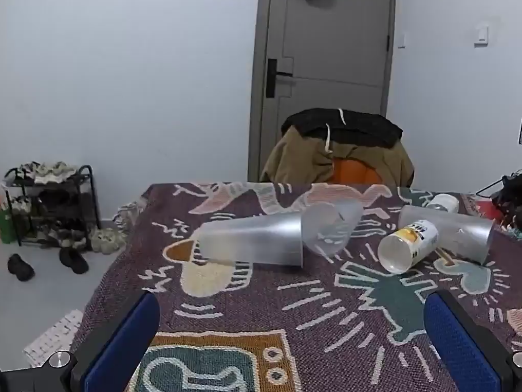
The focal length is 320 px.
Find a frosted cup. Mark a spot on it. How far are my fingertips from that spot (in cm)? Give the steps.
Where the fingertips would meet: pixel (288, 280), depth ≈ 13.1 cm
Frosted cup: pixel (262, 239), depth ≈ 44.2 cm
Forward = object depth − fingertip depth = 44.2 − 13.1 = 31.1 cm
Right of the fingertips ≈ -3.8 cm
Down from the fingertips ≈ 2.3 cm
Straight-line distance = √(forward² + right² + down²) = √(31.1² + (-3.8)² + 2.3²) = 31.4 cm
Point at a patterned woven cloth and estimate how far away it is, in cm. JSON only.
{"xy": [276, 380], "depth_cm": 27.1}
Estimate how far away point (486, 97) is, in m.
1.103
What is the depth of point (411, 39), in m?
1.616
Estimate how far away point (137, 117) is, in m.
1.699
